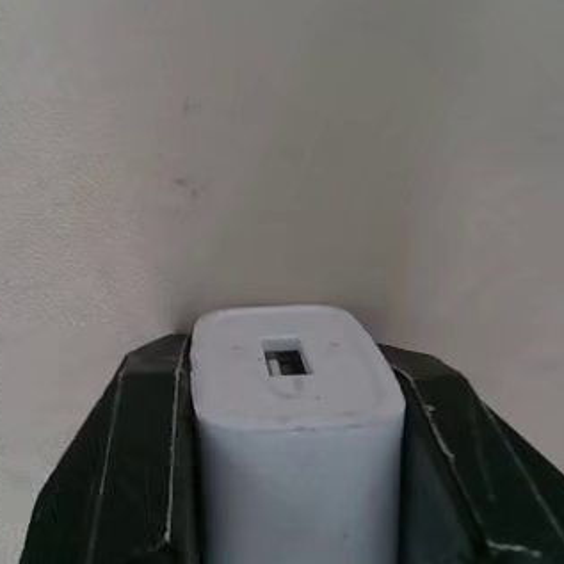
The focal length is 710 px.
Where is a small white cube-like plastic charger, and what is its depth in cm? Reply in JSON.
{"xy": [296, 458], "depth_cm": 7.2}
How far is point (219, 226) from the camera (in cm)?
9.2
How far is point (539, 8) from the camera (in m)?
0.08
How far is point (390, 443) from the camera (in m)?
0.07
